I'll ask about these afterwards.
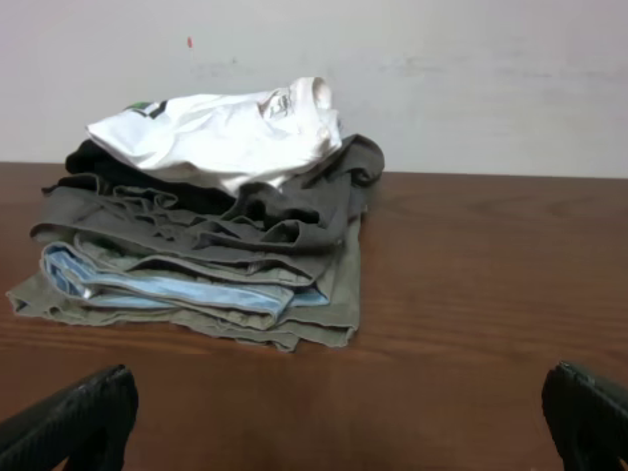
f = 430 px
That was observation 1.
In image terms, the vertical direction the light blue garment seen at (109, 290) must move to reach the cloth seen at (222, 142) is up.
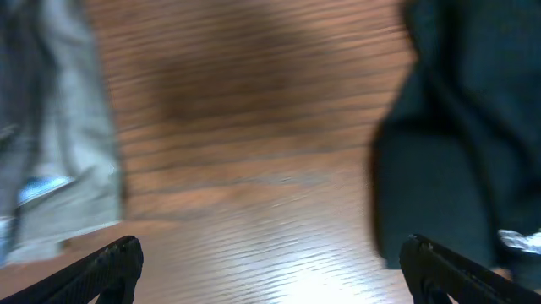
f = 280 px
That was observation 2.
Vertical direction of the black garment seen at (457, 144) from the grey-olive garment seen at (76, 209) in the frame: up
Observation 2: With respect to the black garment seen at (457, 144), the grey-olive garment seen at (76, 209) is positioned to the left in the frame.
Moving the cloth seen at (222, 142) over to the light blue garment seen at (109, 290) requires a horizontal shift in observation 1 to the left.
